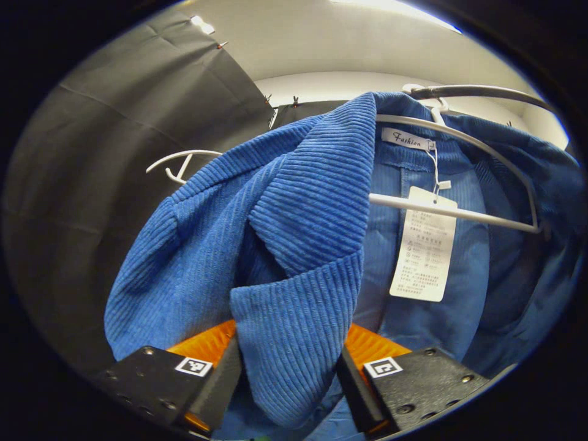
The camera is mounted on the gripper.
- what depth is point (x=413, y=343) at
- approximately 3.9 in
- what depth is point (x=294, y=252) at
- approximately 3.4 in
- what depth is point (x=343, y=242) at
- approximately 3.2 in
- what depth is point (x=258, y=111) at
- approximately 34.3 in
